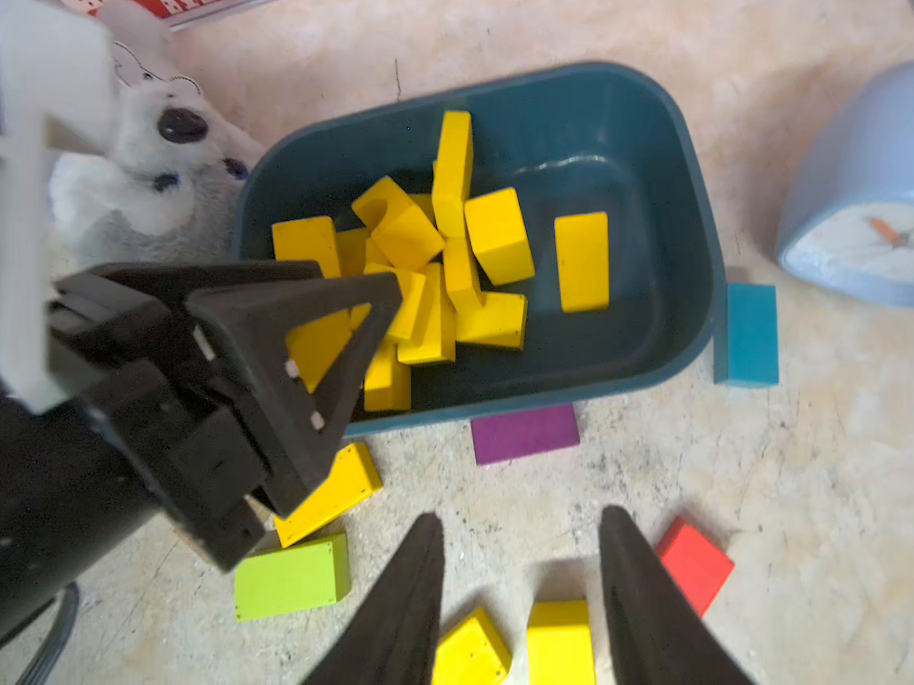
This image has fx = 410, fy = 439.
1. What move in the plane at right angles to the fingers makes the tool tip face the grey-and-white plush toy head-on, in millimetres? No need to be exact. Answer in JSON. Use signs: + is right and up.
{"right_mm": -196, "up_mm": 38}
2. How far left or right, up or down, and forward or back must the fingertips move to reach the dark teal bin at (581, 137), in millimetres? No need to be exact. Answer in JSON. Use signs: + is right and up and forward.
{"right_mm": 38, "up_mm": 62, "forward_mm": 220}
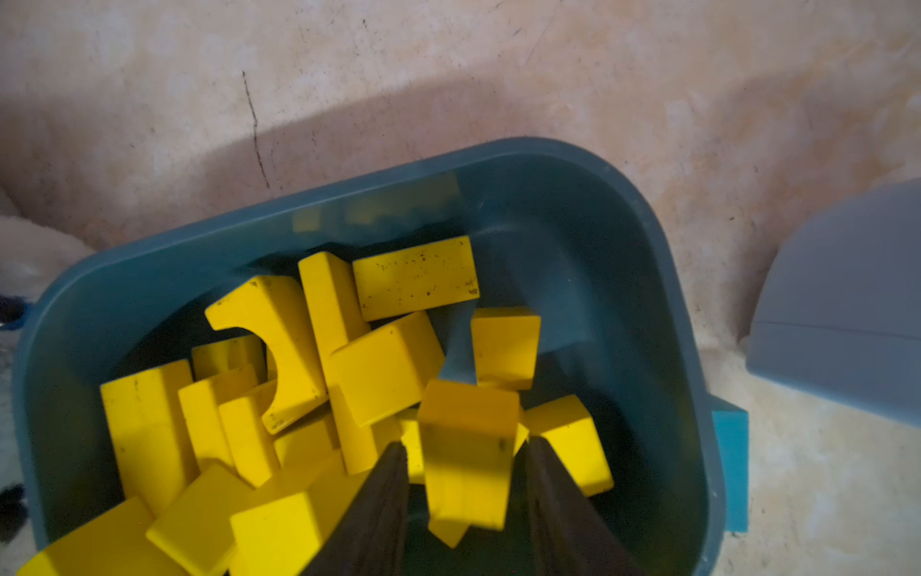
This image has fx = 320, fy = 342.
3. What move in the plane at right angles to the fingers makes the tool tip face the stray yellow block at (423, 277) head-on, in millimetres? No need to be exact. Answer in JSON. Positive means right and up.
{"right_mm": -21, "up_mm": 18}
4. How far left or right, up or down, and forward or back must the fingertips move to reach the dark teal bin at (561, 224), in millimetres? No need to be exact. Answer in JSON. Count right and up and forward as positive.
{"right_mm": 47, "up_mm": 40, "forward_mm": 94}
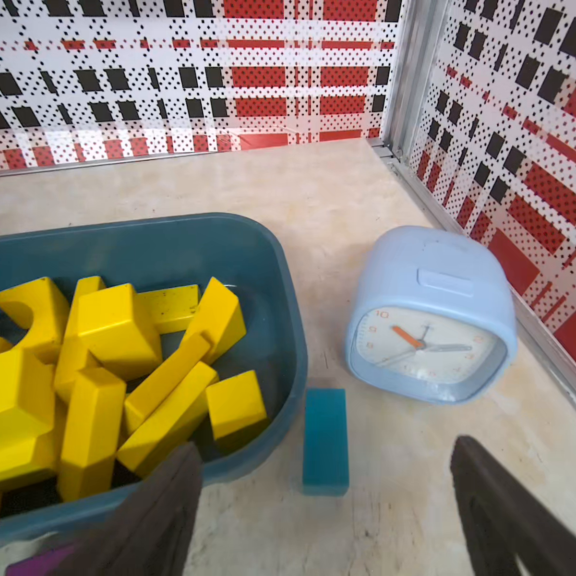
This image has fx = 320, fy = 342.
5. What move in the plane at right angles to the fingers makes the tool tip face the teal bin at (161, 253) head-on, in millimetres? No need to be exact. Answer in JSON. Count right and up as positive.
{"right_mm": -122, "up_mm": 0}
